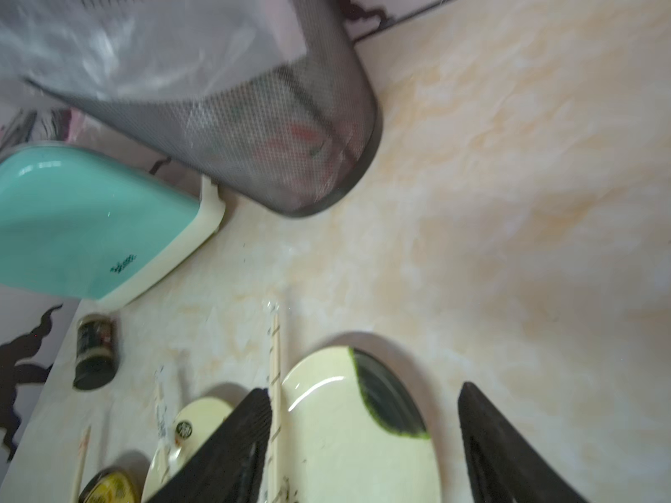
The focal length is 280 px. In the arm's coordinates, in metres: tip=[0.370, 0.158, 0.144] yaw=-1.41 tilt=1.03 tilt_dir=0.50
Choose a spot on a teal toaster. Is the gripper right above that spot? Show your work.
Teal toaster: at (80, 227)
Where the gripper would land: (453, 402)
Error right in the image ≈ -0.360 m
Error up in the image ≈ 0.158 m
Image right, in the arm's axes = (cos(yaw), sin(yaw)) = (cos(-1.41), sin(-1.41)) = (0.160, -0.987)
Image up, in the arm's axes = (-sin(yaw), cos(yaw)) = (0.987, 0.160)
Move = error right × image right + error up × image up = -0.360 × (0.160, -0.987) + 0.158 × (0.987, 0.160) = (0.098, 0.381) m
New position = tip + move = (0.370, 0.158) + (0.098, 0.381) = (0.468, 0.539) m
Length of the move = √(0.098² + 0.381²) = 0.393 m
Lined up (within 0.02 m)? 0.393 ≥ 0.02, so no
